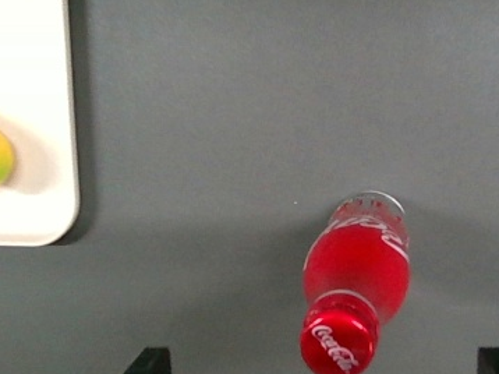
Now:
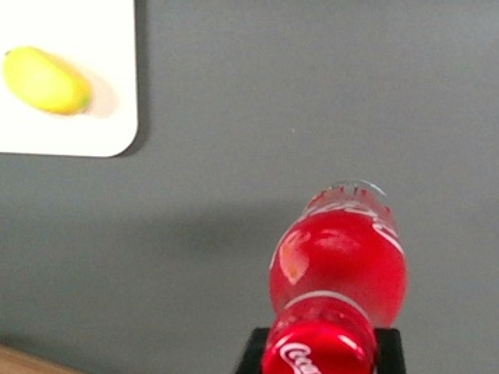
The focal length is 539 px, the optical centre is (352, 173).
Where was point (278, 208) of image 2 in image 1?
[278, 314]
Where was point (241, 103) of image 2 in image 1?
[222, 167]
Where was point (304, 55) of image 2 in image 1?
[308, 95]
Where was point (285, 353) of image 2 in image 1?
moved
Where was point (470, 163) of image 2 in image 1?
out of view
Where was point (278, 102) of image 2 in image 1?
[273, 164]
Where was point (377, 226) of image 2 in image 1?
moved
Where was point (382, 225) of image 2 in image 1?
moved
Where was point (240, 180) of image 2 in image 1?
[223, 275]
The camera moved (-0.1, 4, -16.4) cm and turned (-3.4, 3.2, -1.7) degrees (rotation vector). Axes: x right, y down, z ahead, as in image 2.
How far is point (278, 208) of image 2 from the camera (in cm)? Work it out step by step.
Match in image 1: (278, 314)
Lens distortion: small
With the camera's turn undone = (278, 314) rotated by (3.4, -3.2, 1.7) degrees = (245, 279)
Disparity in y = 279 - 208 = 71 px
Pixels from centre = 279 - 173 = 106 px
Depth = (focal length · move down - pixels from centre · move ahead) / disparity = (539 · 4 - 106 · (-16.4)) / 71 = (2156 - (-1738.4)) / 71 = 3894.4 / 71 = 54.9 cm
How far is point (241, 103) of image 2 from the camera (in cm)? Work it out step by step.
Match in image 1: (222, 167)
Lens distortion: small
With the camera's turn undone = (222, 167) rotated by (3.4, -3.2, 1.7) degrees = (190, 130)
Disparity in x = 190 - 241 = -51 px
Pixels from centre = 190 - 352 = -162 px
Depth = (focal length · move right - pixels from centre · move ahead) / disparity = (539 · (-0.1) - (-162) · (-16.4)) / (-51) = (-53.9 - 2656.8) / (-51) = -2710.7 / (-51) = 53.2 cm
